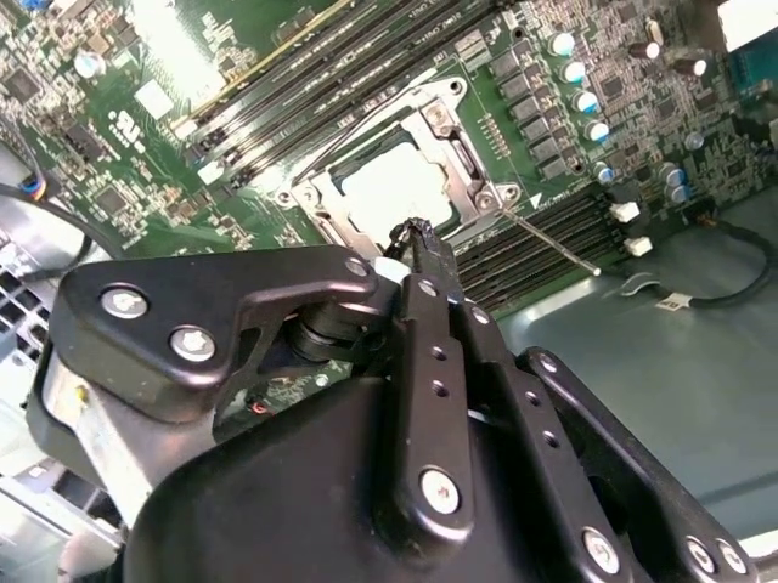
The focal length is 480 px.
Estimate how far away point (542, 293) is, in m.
0.260
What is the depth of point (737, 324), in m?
0.188
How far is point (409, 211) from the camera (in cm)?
23.0
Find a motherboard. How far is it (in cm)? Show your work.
Pixel: (198, 126)
Edge pixels: (39, 157), (757, 157)
Apparent size = 757 - 39 = 718 px
True size ~ 34.0 cm
Distance = focal length * true size / apparent size = 480 * 34.0 / 718 = 22.7 cm
